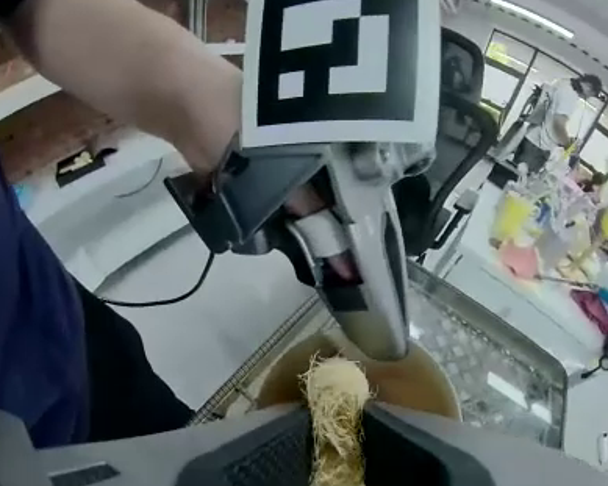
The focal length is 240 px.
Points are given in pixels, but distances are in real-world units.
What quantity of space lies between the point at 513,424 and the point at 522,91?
5.07 m

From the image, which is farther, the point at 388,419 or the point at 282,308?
the point at 282,308

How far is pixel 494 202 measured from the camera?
589mm

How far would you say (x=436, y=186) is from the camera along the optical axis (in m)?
0.71

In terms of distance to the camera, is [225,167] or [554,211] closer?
[225,167]

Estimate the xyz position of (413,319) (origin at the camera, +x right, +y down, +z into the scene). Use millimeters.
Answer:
(216, 149, 418)

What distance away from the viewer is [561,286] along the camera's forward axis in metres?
0.35

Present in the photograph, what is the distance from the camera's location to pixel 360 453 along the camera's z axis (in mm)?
59

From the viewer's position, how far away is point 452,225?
3.113ft

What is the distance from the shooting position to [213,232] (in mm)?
147

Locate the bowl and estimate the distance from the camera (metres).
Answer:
(418, 382), 0.122 metres

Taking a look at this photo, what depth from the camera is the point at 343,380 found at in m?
0.08

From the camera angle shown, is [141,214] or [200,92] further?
[141,214]

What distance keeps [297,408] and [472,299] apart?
0.54 metres

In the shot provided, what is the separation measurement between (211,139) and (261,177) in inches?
1.90

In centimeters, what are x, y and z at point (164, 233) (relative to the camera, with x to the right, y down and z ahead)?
(-76.9, -6.9, 125.9)

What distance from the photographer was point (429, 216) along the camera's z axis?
79.4 cm

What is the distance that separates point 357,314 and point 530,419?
0.51 m
